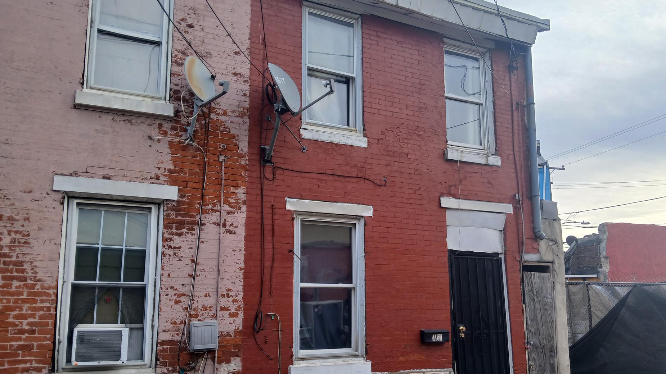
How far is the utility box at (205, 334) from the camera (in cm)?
567.6
